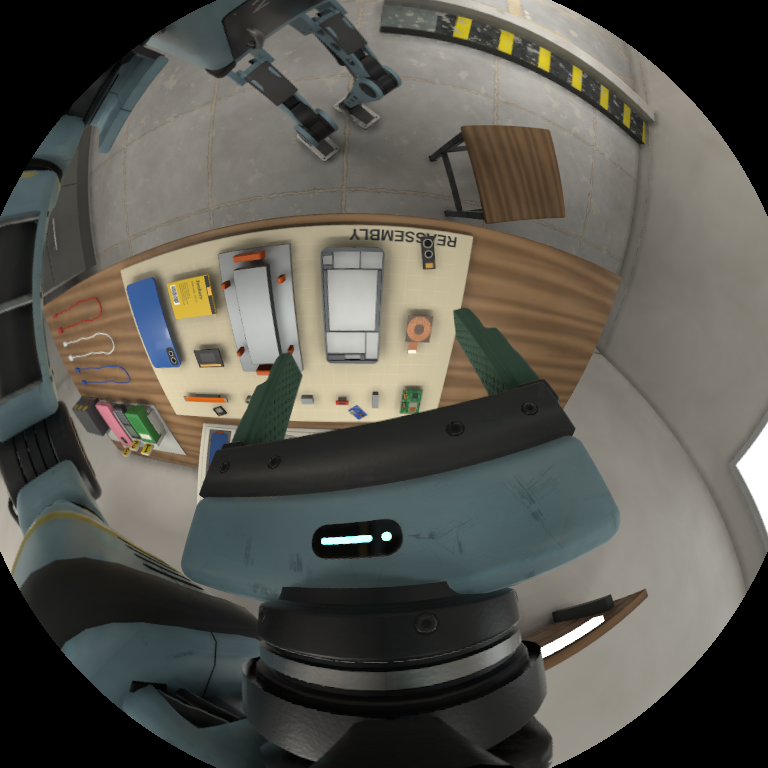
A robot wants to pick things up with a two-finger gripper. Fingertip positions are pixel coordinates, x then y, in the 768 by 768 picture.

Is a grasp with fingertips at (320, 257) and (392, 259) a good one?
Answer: No

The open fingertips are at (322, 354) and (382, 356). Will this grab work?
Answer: No

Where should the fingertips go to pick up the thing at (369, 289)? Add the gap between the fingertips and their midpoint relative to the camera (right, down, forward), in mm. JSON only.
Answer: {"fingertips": [[319, 306], [386, 306]], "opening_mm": 90, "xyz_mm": [-41, -103, 320]}

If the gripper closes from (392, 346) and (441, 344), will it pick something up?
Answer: Yes

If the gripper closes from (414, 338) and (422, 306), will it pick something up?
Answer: No

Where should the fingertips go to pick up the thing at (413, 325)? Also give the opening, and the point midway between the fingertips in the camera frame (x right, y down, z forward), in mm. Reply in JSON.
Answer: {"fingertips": [[397, 330], [435, 332]], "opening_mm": 55, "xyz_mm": [47, -74, 350]}

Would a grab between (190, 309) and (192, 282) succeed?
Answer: No

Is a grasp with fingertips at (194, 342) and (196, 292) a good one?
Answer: No

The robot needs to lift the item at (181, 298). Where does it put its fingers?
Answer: [[189, 269], [200, 320]]

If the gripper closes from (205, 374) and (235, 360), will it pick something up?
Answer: No

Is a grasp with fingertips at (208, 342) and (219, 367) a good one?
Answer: Yes

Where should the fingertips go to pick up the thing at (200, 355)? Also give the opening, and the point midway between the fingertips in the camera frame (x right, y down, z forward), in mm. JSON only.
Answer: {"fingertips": [[206, 341], [215, 368]], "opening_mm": 52, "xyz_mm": [-283, -47, 345]}

